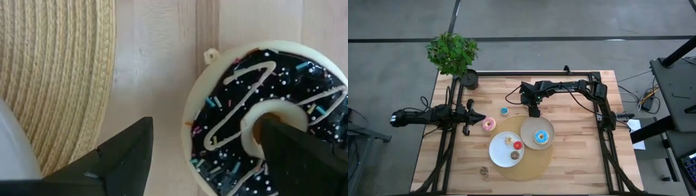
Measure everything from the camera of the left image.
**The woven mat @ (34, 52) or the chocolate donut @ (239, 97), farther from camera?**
The woven mat

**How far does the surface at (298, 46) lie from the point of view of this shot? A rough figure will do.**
4 inches

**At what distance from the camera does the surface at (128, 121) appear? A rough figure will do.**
5 inches

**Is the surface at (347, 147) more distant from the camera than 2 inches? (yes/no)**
Yes

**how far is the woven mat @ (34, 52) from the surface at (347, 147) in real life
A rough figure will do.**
6 inches

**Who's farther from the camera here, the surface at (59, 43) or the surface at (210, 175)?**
The surface at (59, 43)

